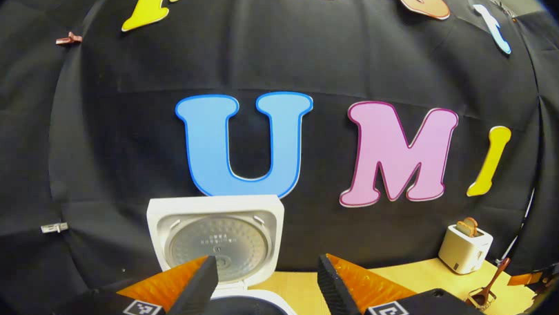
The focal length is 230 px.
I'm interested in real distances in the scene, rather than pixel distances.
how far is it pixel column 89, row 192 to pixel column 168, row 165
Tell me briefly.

About 334 mm, straight-line.

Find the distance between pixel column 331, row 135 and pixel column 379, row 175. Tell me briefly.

My estimate is 181 mm.

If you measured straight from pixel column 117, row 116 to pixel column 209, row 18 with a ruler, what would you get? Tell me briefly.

Around 419 mm.

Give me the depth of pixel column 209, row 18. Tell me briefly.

About 473 mm.

